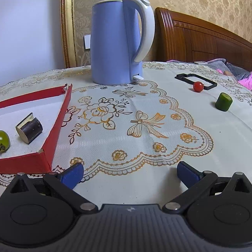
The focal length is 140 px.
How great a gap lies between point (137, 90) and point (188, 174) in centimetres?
25.3

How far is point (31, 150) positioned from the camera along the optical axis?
0.174 meters

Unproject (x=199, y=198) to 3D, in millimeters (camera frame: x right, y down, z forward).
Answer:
(38, 37, 61)

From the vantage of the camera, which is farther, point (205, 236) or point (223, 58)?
point (223, 58)

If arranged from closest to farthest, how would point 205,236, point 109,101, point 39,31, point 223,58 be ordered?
point 205,236 < point 109,101 < point 39,31 < point 223,58

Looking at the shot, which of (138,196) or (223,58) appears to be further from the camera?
(223,58)

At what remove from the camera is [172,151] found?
171 mm

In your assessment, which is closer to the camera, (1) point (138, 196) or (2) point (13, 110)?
(1) point (138, 196)

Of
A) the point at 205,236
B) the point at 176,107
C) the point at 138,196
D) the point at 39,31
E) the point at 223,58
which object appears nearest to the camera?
the point at 205,236

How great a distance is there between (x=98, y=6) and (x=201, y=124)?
0.345m

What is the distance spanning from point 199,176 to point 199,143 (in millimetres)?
106

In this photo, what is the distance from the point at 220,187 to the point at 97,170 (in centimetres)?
12.3

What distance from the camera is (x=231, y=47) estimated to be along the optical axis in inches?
41.60

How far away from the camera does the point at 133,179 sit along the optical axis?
0.142 metres

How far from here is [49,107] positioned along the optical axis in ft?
0.866

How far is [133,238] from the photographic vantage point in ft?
0.126

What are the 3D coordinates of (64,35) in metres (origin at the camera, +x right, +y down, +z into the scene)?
(-0.351, -0.510, 0.653)

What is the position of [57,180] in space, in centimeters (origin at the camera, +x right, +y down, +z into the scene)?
(-4.2, 3.3, 7.7)

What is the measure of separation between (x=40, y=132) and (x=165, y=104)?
224mm

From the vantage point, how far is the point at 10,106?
0.847 ft

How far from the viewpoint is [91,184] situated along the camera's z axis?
138 mm

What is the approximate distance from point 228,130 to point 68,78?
0.458m

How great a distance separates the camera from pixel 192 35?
870 mm
